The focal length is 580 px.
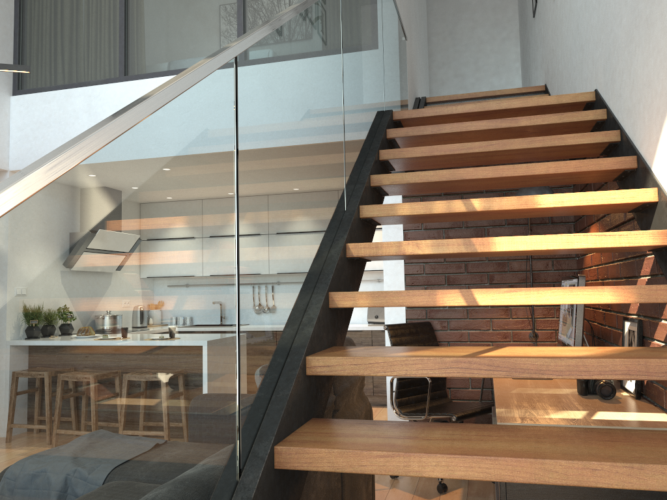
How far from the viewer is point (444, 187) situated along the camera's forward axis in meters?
2.66

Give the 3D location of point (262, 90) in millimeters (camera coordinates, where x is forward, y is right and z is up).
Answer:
(1455, -180, 401)

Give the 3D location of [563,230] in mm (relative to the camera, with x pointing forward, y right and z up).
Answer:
(4062, 1619, 140)

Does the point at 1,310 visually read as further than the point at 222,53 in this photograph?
No

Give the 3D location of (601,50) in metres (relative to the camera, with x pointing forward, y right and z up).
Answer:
(2.93, 1.36, 1.01)

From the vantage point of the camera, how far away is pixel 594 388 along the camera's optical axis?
8.05 feet

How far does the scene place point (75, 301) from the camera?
2.50 ft

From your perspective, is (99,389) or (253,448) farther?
(253,448)

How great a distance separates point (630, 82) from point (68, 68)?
15.6 ft

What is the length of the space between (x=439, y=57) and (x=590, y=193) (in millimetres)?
6929

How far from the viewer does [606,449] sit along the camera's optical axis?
1230 millimetres

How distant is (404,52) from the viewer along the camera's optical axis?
440 centimetres

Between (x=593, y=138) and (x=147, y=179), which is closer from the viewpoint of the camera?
(x=147, y=179)

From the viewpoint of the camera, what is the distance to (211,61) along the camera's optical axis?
1.17m

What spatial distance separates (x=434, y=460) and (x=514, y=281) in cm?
310

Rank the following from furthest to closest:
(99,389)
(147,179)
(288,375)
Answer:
(288,375)
(147,179)
(99,389)

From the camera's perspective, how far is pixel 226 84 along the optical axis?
125 cm

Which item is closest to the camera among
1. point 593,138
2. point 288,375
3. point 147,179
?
point 147,179

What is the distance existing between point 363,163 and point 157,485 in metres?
1.98

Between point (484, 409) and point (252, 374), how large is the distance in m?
2.64

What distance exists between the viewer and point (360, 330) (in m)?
6.22

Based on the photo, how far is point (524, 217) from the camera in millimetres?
2431

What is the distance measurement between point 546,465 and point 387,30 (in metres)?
3.02
